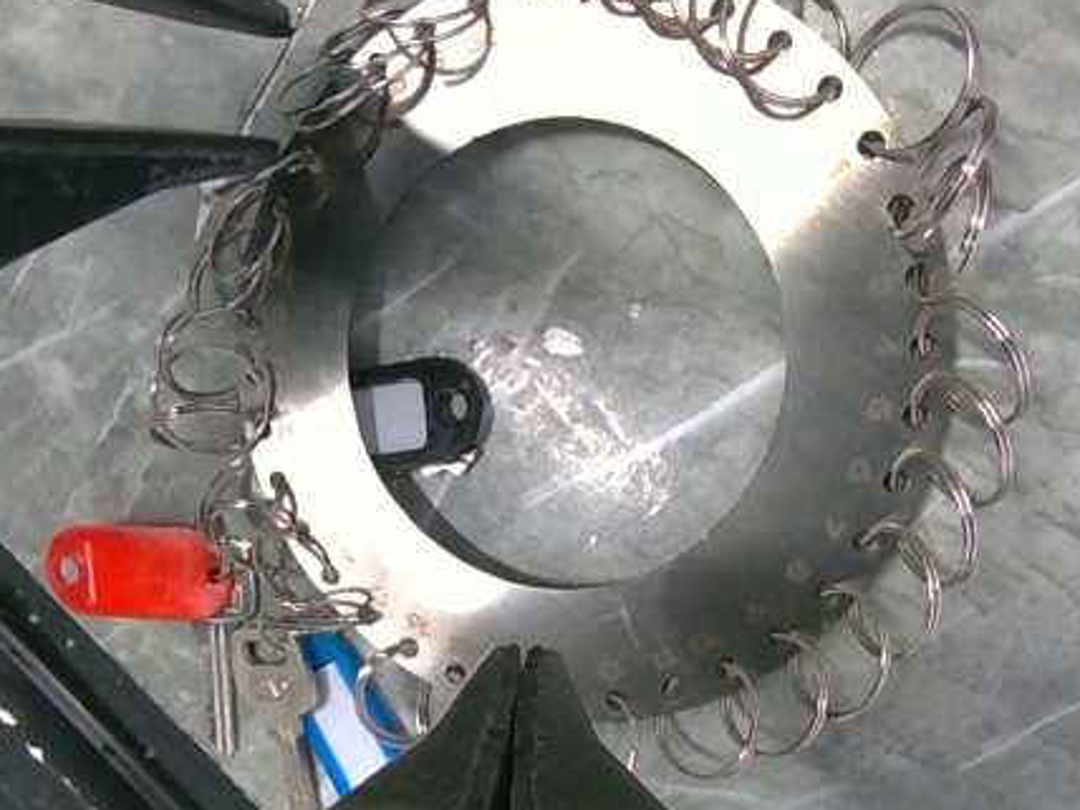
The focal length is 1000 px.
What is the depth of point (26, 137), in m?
0.133
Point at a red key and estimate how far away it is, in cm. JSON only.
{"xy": [129, 571], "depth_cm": 22.0}
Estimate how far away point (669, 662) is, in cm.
18.9
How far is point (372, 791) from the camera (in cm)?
9.2
